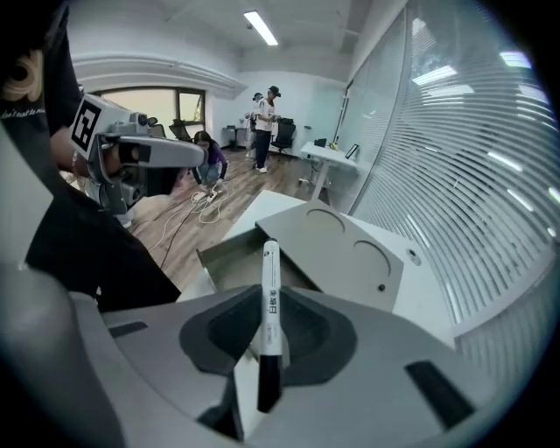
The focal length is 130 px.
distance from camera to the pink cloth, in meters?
Pink cloth not visible.

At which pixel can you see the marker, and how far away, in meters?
(x=269, y=295), 0.11 meters

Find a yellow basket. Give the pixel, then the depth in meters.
Not found.

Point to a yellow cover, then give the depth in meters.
Yellow cover not found.

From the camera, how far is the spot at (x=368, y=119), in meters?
1.01 meters.

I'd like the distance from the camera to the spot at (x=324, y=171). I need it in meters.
1.41 meters.

